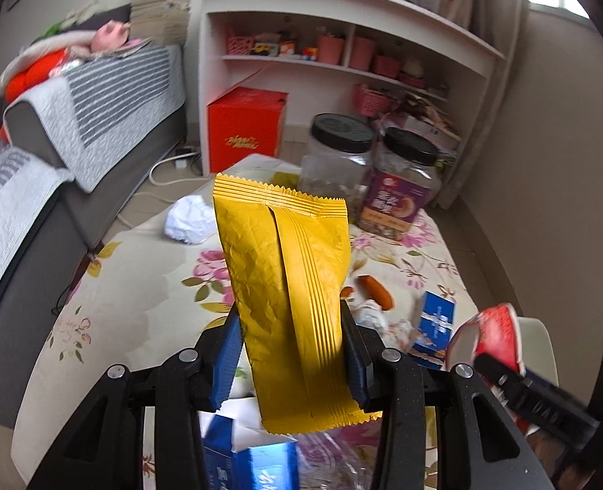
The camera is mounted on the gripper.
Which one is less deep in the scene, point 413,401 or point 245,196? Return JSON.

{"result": "point 413,401"}

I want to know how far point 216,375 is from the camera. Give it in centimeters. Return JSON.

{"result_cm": 6.8}

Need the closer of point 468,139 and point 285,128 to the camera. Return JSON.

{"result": "point 468,139"}

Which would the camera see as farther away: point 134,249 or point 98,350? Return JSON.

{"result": "point 134,249"}

